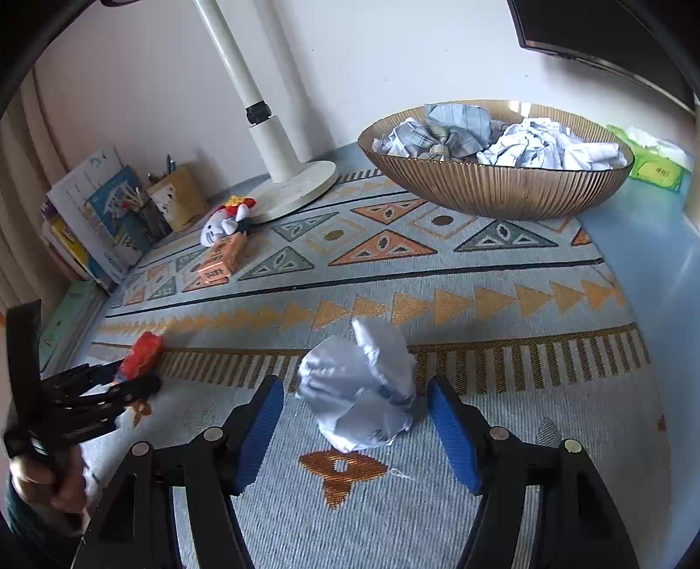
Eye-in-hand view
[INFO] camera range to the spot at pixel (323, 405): 10.6 cm.
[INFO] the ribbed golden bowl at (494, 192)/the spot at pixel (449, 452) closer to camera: The spot at pixel (449, 452).
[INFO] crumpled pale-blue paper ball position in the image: (359, 385)
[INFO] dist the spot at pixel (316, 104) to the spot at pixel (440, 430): 44.2 cm.
